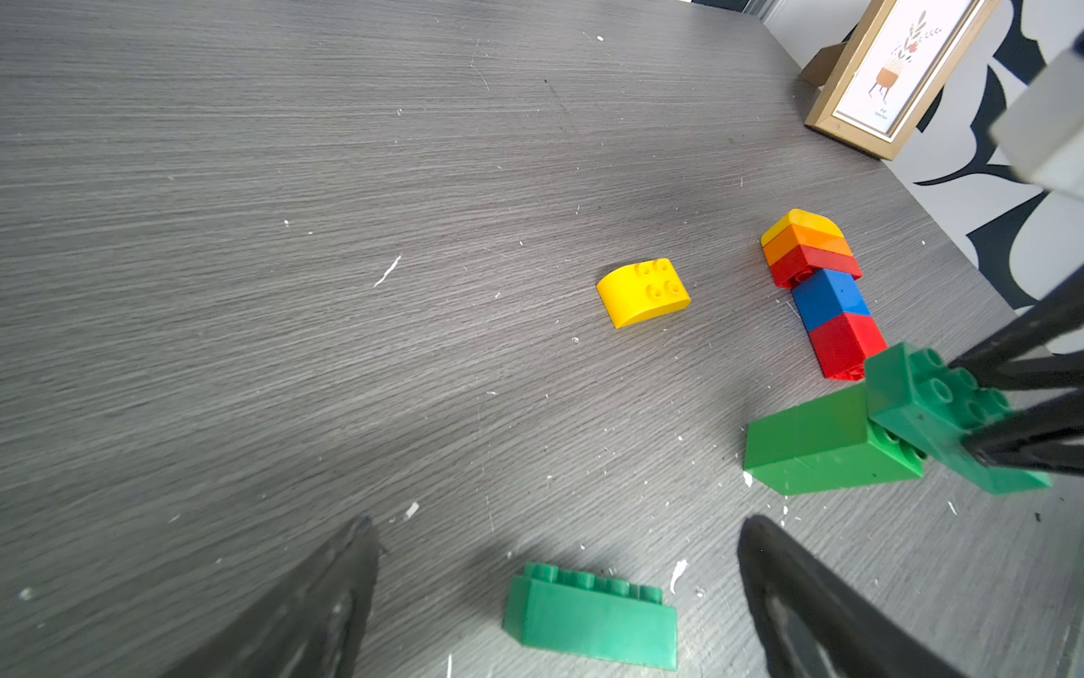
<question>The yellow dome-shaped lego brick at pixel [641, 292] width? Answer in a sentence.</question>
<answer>The span of the yellow dome-shaped lego brick at pixel [641, 292] from edge to edge is 3.5 centimetres.</answer>
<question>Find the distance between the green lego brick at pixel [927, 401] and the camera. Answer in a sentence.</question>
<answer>Measured from the camera, the green lego brick at pixel [927, 401] is 14.7 centimetres away.</answer>
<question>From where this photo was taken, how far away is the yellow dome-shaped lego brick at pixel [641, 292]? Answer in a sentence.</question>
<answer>The estimated depth of the yellow dome-shaped lego brick at pixel [641, 292] from the camera is 24.0 centimetres.</answer>
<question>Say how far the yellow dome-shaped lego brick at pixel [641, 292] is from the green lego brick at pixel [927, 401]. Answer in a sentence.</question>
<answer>A string stretched from the yellow dome-shaped lego brick at pixel [641, 292] to the green lego brick at pixel [927, 401] would measure 13.7 centimetres.</answer>
